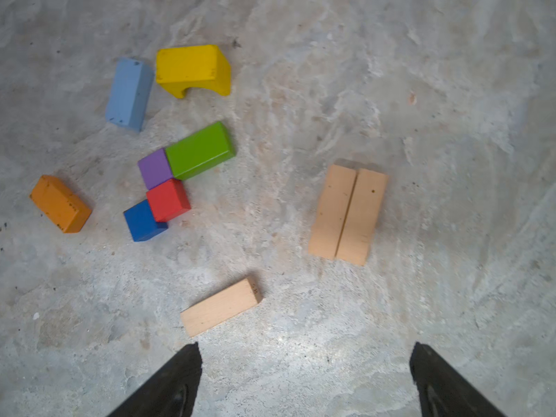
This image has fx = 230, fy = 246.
open gripper how much for the tan block near (341, 177)? Measure in cm.
=> 2.5 cm.
From where this photo was taken, how far away is the light-blue block near (134, 75)? Measure in cm.
=> 22.9 cm.
Distance of the yellow block near (190, 67) relative to the light-blue block near (134, 75)? Measure in cm.
=> 7.0 cm.
Is the purple cube near (155, 168)'s width under 1 cm? Answer yes or no.
=> No.
The green block near (204, 149), length end to end? Measure in cm.
=> 6.2 cm.
